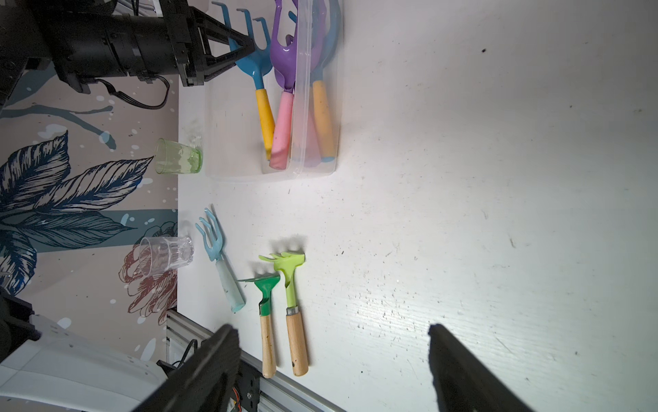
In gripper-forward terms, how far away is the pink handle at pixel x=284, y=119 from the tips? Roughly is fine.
28 cm
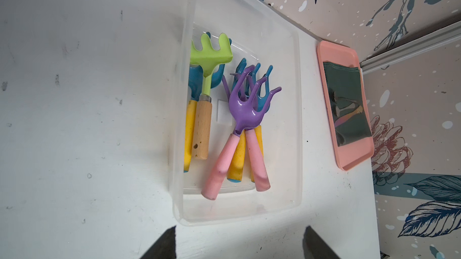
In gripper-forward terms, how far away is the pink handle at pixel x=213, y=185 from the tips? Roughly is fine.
14 cm
